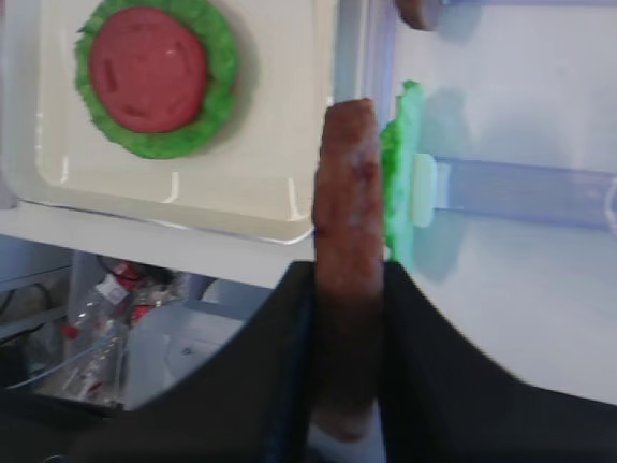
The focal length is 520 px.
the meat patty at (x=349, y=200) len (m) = 0.076
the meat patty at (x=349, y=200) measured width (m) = 0.013
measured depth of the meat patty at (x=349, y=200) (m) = 0.104
